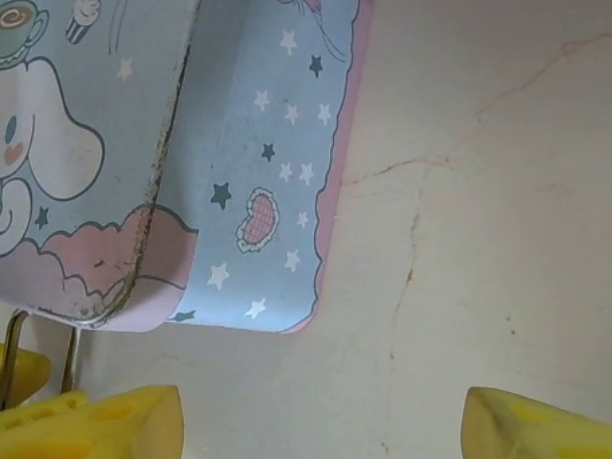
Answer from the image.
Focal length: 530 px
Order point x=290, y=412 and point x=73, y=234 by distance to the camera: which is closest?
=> Point x=73, y=234.
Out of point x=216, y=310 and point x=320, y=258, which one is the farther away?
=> Point x=320, y=258.
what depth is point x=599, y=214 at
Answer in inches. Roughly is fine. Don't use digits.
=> Five inches.
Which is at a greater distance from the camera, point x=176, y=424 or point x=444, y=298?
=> Point x=444, y=298.
